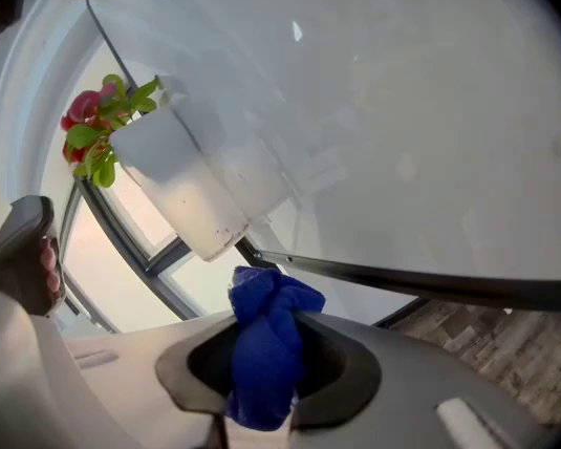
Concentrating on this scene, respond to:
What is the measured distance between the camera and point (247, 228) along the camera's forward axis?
16.6 cm

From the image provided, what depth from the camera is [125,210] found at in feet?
2.258

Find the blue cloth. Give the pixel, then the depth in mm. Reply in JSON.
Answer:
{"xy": [271, 315], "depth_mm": 82}

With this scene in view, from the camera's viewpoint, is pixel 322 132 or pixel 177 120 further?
pixel 177 120

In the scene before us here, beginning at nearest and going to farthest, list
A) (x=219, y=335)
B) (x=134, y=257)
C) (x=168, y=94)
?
(x=219, y=335), (x=168, y=94), (x=134, y=257)

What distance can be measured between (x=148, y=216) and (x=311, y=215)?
97.0 centimetres

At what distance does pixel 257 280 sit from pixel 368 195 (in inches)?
3.01

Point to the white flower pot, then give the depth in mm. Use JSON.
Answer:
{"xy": [186, 189], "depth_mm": 133}

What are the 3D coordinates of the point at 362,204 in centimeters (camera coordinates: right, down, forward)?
(4.3, -1.1, 7.8)

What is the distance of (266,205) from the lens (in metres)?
0.142

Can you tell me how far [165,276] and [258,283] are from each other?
108.7cm

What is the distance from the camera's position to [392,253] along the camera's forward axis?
0.080 meters

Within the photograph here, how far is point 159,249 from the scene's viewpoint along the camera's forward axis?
0.781 m

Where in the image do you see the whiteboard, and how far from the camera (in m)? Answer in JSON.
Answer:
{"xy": [384, 100], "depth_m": 0.044}

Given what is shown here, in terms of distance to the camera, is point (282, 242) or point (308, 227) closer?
point (308, 227)

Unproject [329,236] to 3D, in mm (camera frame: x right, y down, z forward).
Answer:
(36, 9, 112)

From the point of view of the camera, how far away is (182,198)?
130mm

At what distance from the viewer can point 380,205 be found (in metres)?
0.071

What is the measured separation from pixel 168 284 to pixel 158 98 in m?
1.090

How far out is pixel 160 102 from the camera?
0.455 feet
